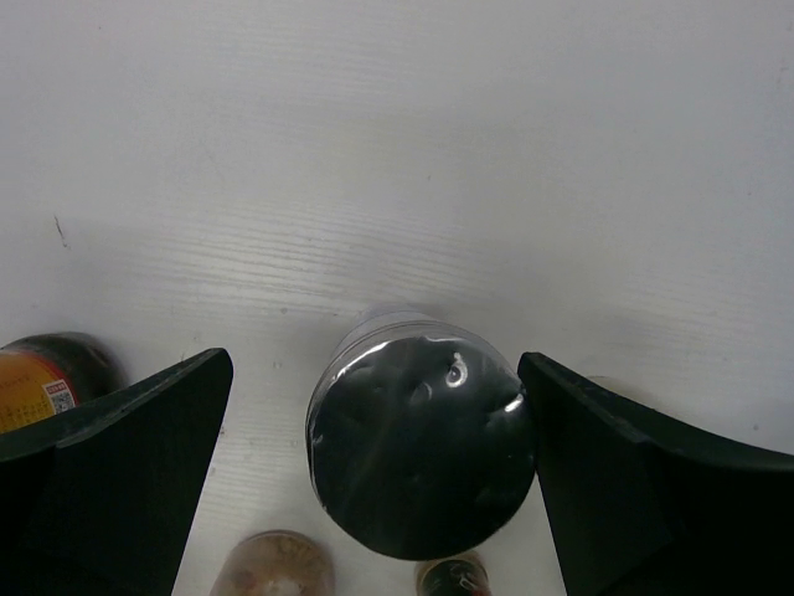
The left/right gap between the gripper fingers and the small jar at pixel (274, 564) measures 5.6 centimetres left.
The small jar at pixel (274, 564) appears at a camera distance of 25.4 centimetres.
